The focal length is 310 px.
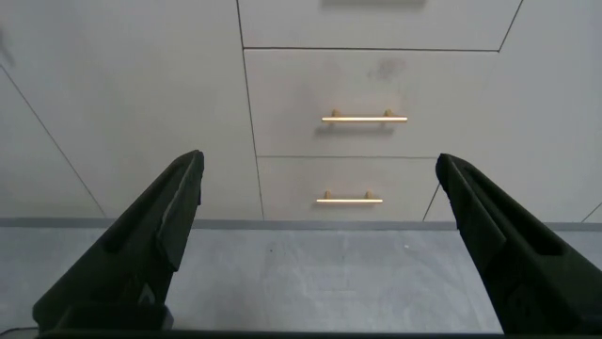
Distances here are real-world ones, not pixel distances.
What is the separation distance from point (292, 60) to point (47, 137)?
0.525 meters

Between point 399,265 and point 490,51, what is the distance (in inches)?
21.12

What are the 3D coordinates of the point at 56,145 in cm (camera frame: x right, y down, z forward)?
(-50.6, -4.9, 63.2)

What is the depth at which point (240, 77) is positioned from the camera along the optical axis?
525mm

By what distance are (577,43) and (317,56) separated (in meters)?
0.418

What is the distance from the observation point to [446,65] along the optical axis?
0.513m

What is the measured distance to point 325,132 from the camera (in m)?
0.610

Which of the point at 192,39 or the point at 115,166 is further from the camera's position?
the point at 115,166

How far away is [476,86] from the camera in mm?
540

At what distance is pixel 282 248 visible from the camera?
83.1cm

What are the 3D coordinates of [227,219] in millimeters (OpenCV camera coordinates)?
(-196, 136, 821)

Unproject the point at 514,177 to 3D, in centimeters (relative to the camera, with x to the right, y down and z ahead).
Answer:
(49.3, 2.0, 70.5)

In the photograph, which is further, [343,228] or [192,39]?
[343,228]

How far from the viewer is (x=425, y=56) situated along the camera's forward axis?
502 millimetres

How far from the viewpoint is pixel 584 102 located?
0.567 metres

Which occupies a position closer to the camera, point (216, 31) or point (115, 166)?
point (216, 31)

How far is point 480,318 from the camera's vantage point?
2.334ft

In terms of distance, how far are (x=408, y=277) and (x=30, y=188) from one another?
950mm

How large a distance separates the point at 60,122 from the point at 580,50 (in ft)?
3.061

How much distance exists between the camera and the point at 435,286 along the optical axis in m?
0.763

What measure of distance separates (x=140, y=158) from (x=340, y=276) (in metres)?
0.548
